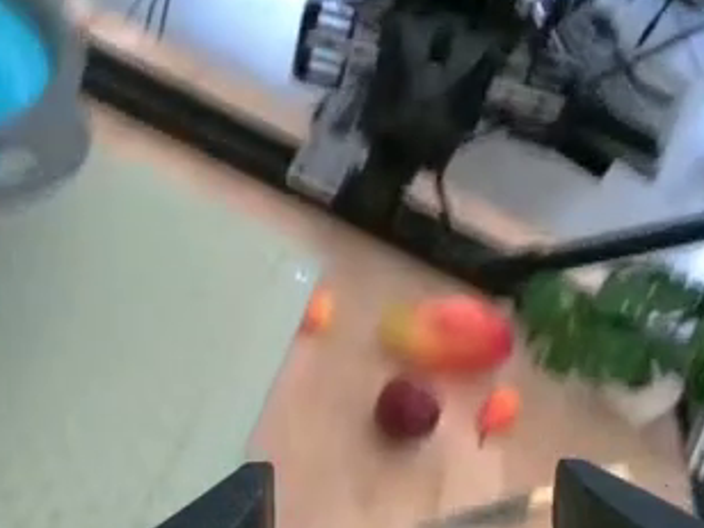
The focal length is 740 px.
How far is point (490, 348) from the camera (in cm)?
60.6
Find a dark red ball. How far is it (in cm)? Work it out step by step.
Pixel: (410, 408)
Opposite edges: (378, 398), (435, 427)
Size in pixels = √((435 − 378)² + (427 − 398)²) = 64 px
Real size ≈ 4.5 cm
Distance from the camera = focal length × real size ÷ size in pixels = 740 × 4.5 ÷ 64 = 52.0 cm
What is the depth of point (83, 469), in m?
0.252
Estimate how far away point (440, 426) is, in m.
0.576
